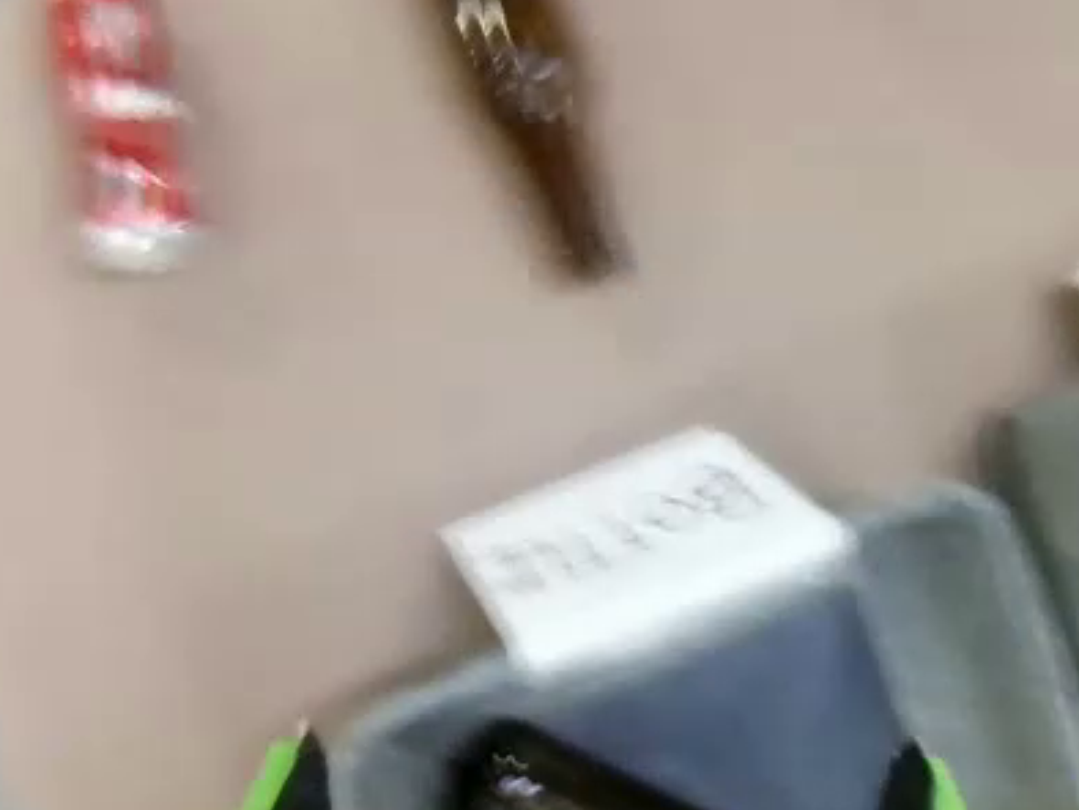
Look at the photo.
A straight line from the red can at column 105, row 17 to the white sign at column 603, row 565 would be 30.1cm long.
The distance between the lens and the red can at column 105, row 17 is 35.1cm.
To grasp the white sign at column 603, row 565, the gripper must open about 11.5cm.
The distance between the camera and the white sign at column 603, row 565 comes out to 32.7cm.
